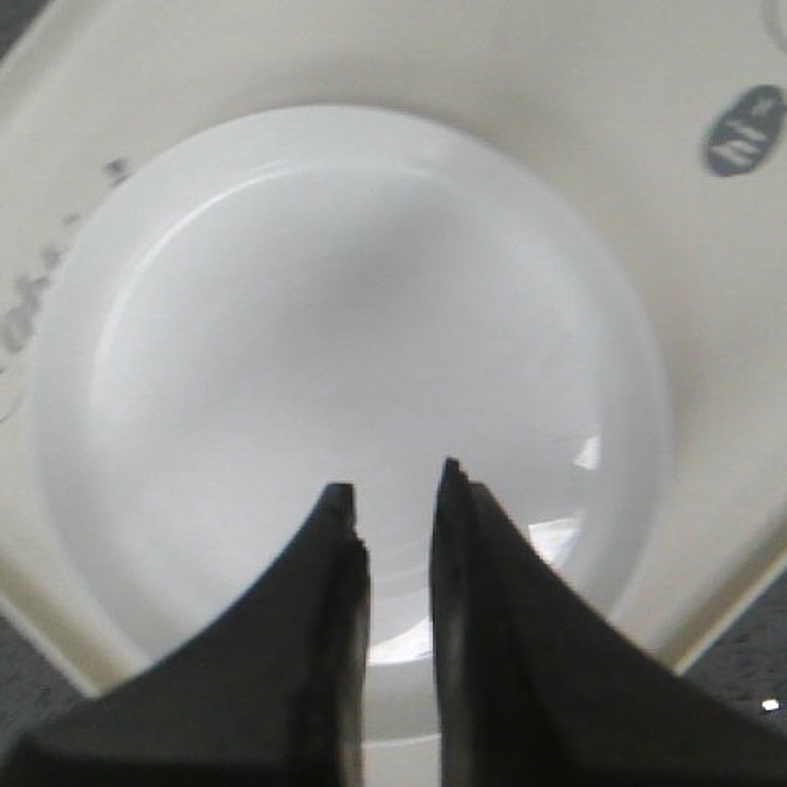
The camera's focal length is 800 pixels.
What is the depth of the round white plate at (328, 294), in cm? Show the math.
Actual span ≈ 18.6 cm
Edges: (67, 260), (628, 576)
Apparent span = √((628 - 67)² + (576 - 260)²) = 644 px
Depth = focal length · actual span / apparent span = 800 · 18.6 / 644 = 23.1 cm
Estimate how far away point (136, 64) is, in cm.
25.5
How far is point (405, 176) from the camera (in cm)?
23.9
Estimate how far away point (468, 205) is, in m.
0.237
